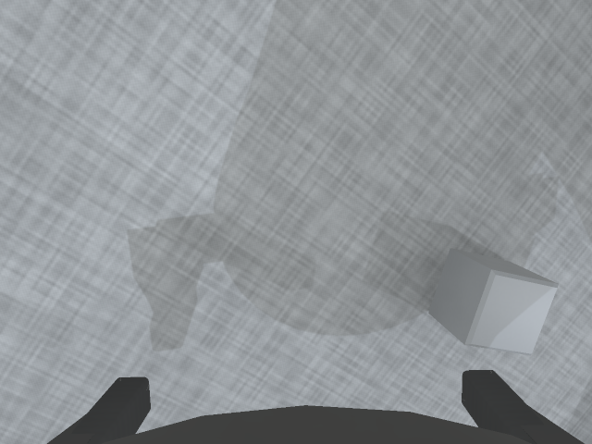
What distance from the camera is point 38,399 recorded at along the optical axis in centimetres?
11.4

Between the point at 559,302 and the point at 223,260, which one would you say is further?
the point at 559,302

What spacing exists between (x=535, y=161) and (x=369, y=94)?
5.7cm

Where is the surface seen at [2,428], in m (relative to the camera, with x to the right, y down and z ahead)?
(-0.081, 0.057, 0.114)

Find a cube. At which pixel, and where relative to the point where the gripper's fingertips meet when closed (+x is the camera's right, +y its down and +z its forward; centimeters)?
(491,302), offset (4.9, -1.9, 0.9)

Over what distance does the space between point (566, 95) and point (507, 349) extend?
76 mm

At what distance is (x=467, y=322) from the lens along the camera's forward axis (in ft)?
0.366

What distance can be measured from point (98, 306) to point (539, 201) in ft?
0.438

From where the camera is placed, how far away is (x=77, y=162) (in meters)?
0.102

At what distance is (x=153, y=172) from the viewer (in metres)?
0.106

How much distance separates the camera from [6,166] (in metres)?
0.100

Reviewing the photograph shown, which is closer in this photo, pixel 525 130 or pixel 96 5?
pixel 96 5

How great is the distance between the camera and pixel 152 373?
118mm

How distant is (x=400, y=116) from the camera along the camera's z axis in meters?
0.115

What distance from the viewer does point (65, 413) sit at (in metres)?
0.116

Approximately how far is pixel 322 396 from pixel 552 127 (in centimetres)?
10.8

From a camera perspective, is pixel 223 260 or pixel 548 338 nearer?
pixel 223 260

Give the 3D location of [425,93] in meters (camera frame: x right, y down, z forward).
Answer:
(0.036, -0.036, 0.115)
